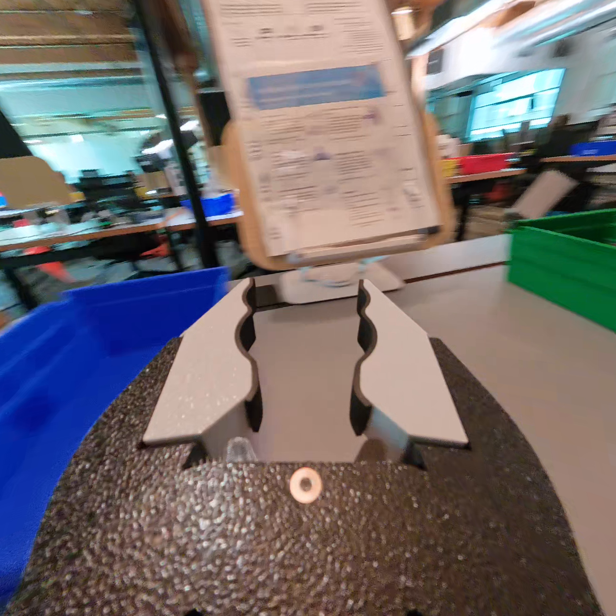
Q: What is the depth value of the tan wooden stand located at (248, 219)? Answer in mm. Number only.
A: 383
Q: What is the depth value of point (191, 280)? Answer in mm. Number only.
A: 370
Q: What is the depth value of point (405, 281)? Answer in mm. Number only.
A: 516
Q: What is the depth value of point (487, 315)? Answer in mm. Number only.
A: 387
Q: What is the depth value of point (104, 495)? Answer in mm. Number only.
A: 52
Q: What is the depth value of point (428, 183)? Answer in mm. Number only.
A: 423
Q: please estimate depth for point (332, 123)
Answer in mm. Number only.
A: 400
